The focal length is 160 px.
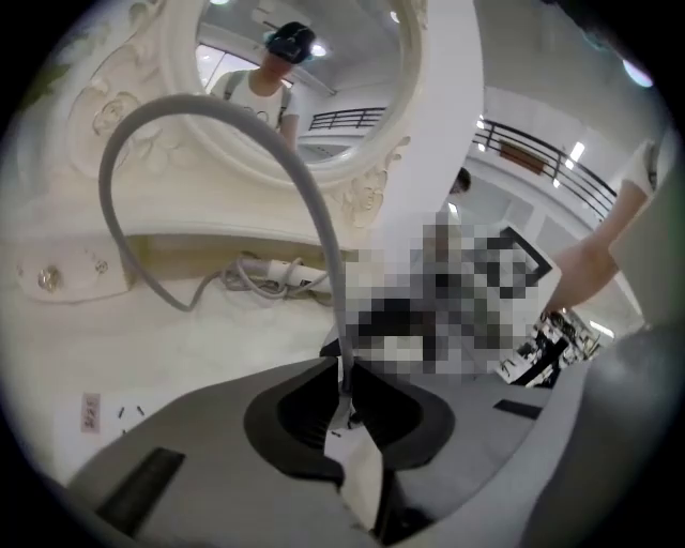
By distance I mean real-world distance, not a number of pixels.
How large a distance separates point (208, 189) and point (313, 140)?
589.6 cm

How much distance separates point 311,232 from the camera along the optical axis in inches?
9.58

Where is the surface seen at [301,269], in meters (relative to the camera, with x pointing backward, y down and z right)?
(-0.222, -0.007, -0.059)

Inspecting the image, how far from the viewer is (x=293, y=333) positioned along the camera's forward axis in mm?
194

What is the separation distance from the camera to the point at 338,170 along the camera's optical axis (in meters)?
0.314

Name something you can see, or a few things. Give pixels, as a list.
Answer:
- cord (213, 115)

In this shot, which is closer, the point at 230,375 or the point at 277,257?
the point at 230,375

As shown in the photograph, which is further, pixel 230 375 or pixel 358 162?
pixel 358 162

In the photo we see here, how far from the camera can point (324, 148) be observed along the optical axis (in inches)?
162.70

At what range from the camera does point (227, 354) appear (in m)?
0.129

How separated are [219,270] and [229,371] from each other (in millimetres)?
147

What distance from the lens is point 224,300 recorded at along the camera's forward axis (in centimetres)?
17.9

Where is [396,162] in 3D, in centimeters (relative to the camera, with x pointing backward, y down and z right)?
(-40.2, -32.5, 15.5)

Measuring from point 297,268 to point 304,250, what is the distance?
0.222ft

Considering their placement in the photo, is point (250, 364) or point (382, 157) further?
point (382, 157)

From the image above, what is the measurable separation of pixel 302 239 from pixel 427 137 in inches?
22.98

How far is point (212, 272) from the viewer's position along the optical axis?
0.195m

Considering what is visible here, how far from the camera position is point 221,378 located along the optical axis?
10.8 cm
